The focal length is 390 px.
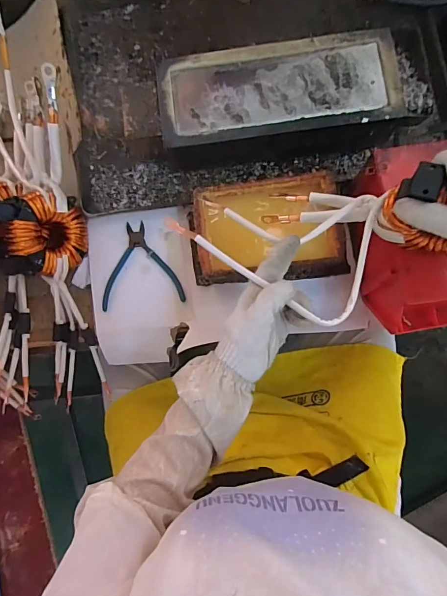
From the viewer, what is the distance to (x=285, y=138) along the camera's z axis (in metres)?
0.619

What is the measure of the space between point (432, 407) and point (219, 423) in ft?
3.910

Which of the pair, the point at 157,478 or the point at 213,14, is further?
the point at 213,14

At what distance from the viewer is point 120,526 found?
0.983 ft

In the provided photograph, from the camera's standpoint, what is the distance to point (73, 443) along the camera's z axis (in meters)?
0.922

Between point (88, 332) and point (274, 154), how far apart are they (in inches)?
16.14

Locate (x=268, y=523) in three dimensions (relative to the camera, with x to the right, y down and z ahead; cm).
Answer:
(3.2, 16.1, 26.7)

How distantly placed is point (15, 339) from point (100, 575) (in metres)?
0.420

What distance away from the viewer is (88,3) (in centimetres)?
69.9

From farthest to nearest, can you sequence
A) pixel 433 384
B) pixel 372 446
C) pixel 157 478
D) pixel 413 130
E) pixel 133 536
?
pixel 433 384
pixel 413 130
pixel 372 446
pixel 157 478
pixel 133 536

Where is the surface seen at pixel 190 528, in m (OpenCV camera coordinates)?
(-0.023, 0.158, 0.255)

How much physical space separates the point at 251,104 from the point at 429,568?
1.840ft

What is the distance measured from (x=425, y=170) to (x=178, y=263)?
13.90 inches

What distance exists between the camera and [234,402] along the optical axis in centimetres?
39.3

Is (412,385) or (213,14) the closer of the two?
(213,14)

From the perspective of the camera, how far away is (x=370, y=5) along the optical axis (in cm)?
67.9

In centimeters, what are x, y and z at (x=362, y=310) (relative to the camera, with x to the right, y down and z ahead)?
(20.1, 1.9, 56.8)

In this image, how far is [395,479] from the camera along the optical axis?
56.9cm

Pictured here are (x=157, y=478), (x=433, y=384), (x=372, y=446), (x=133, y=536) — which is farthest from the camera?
(x=433, y=384)

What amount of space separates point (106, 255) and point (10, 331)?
0.183 m

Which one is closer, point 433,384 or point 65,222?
point 65,222

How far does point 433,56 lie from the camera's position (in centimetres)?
65.1

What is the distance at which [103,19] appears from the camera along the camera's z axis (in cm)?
69.6
